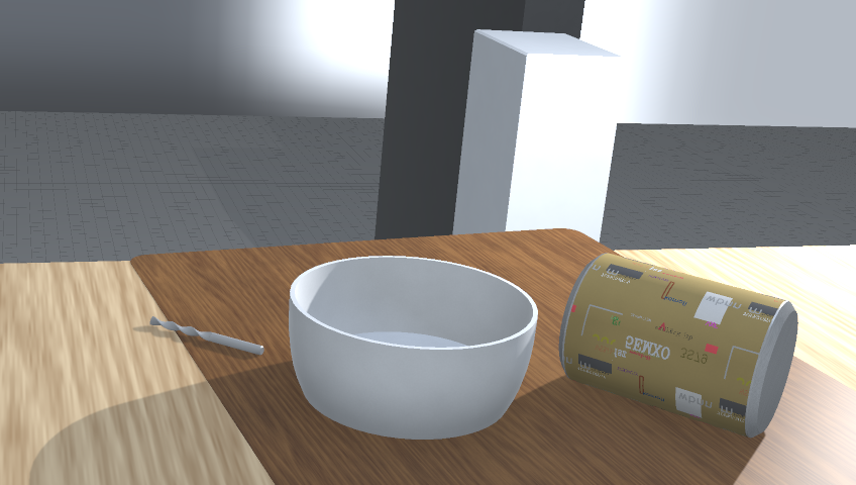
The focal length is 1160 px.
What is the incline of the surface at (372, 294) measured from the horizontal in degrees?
84 degrees.

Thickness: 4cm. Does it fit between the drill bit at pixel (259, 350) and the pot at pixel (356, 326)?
No.

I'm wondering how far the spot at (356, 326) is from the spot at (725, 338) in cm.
21cm.

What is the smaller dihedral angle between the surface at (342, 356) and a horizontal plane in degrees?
88 degrees.

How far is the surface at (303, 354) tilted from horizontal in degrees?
84 degrees.

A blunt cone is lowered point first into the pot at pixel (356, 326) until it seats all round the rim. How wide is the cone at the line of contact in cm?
13cm.

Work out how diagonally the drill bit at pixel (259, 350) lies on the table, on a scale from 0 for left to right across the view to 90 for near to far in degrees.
23 degrees.

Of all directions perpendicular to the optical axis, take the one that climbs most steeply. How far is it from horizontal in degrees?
72 degrees.

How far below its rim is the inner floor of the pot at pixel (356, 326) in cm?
4cm.

